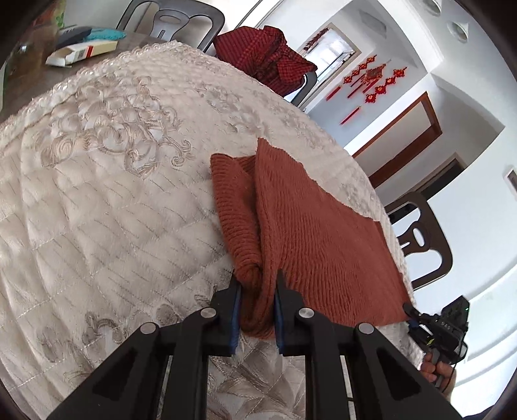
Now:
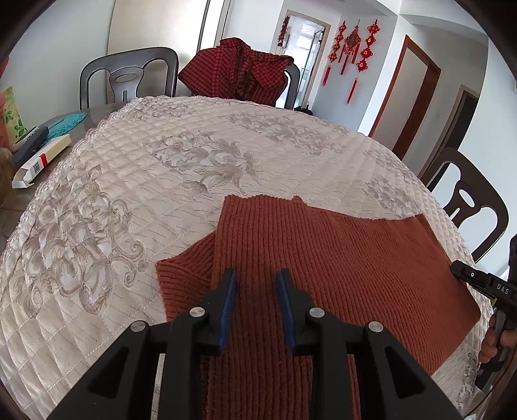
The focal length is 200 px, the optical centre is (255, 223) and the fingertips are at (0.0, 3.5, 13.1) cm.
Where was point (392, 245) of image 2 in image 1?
[354, 226]
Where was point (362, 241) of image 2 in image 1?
[336, 212]
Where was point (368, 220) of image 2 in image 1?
[340, 203]
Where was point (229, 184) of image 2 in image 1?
[253, 136]
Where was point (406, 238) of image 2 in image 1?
[365, 229]
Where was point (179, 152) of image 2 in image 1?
[216, 98]
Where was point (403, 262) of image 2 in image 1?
[361, 239]
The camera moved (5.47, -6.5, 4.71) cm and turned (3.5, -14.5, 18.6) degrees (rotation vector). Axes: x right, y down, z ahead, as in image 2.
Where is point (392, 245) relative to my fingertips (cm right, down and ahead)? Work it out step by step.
Match in image 1: (354, 226)
Lens distortion: too large to triangulate
Depth ~ 18.0 cm
Right of the camera ~ 15.0 cm
Down from the camera ~ 2.4 cm
From the fingertips = (right, down, depth) - fingertips = (15.0, 2.4, 18.0) - (0.0, 3.5, 13.1) = (15.0, -1.1, 4.9) cm
Would the fingertips close on that exact spot? no
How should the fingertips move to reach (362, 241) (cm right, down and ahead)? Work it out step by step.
Match in image 1: (336, 212)
Lens distortion: too large to triangulate
Depth ~ 17.4 cm
Right of the camera ~ 10.4 cm
Down from the camera ~ 1.7 cm
From the fingertips = (right, down, depth) - fingertips = (10.4, 1.7, 17.4) - (0.0, 3.5, 13.1) = (10.4, -1.8, 4.3) cm
Would the fingertips close on that exact spot? no
